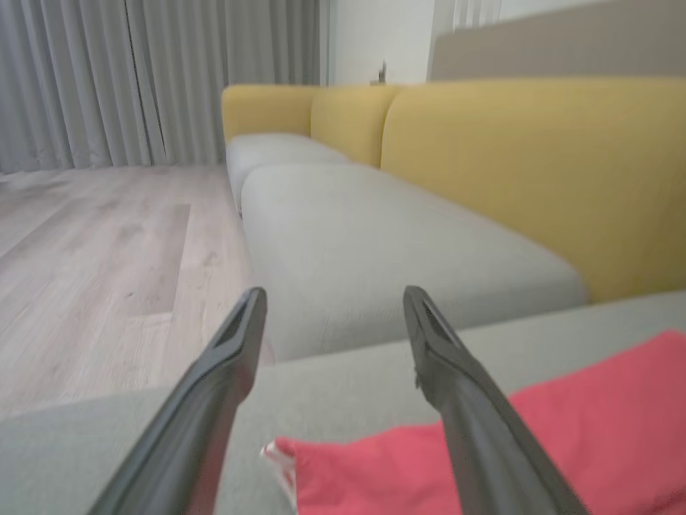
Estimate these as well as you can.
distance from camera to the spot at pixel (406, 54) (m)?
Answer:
~1.86 metres
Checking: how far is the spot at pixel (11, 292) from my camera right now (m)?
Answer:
~1.10 metres
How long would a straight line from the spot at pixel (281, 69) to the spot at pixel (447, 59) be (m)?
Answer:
~2.09 metres
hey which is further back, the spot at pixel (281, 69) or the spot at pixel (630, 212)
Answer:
The spot at pixel (281, 69)
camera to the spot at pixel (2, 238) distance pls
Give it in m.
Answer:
~1.49 metres
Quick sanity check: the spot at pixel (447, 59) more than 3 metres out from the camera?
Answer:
No
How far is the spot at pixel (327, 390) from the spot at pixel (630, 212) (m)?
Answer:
~0.64 metres
